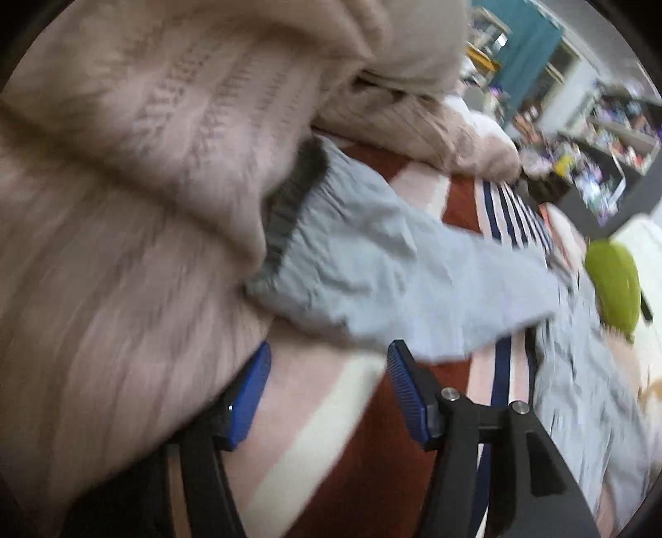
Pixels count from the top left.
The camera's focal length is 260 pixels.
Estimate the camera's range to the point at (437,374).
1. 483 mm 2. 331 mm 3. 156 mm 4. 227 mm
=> 3
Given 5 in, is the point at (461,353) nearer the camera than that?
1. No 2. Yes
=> 1
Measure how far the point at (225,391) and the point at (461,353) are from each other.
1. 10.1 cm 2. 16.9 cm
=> 2
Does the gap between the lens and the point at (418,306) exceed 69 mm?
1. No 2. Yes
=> 2
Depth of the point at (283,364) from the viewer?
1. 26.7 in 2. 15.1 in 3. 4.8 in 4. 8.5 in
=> 3
